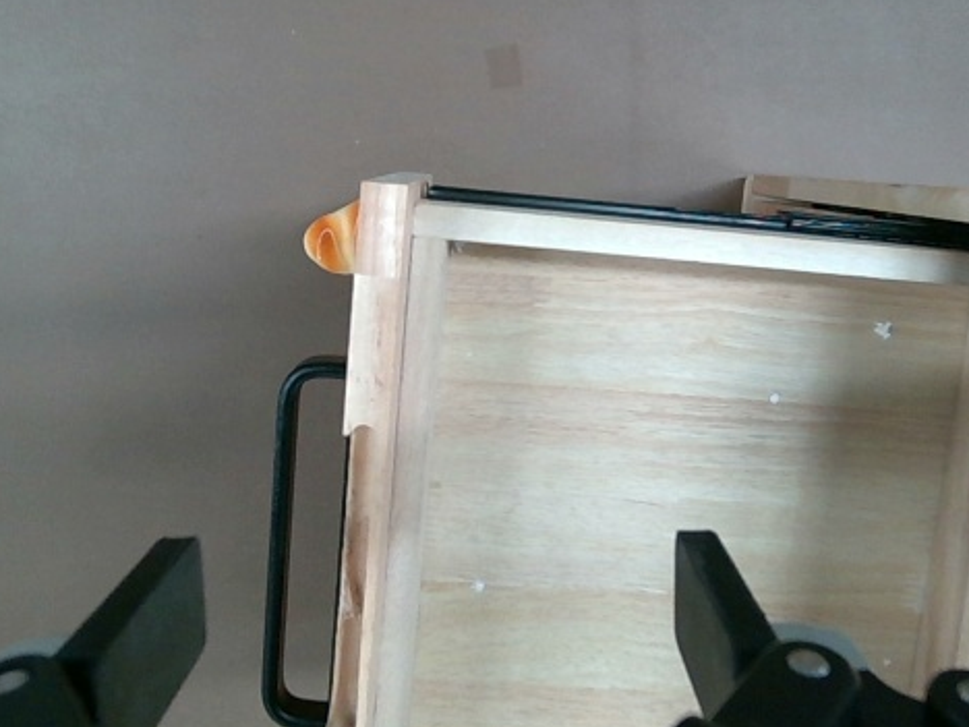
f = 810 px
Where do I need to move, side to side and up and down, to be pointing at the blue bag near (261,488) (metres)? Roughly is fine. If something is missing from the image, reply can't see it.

can't see it

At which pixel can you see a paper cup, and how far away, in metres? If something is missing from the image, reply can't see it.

can't see it

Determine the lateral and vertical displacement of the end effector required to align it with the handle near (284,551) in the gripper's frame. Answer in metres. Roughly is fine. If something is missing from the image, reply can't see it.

left by 0.08 m, down by 0.11 m

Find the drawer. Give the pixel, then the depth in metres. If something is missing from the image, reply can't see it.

(694,450), 0.40 m

